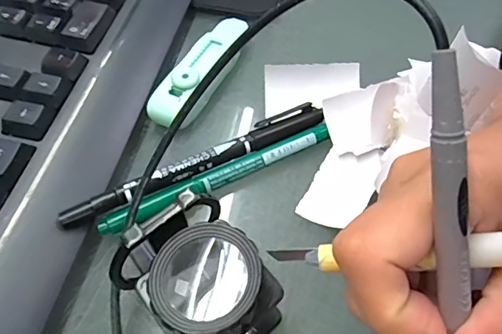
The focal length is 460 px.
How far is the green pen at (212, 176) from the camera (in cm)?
23.2
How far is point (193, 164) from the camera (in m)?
0.226
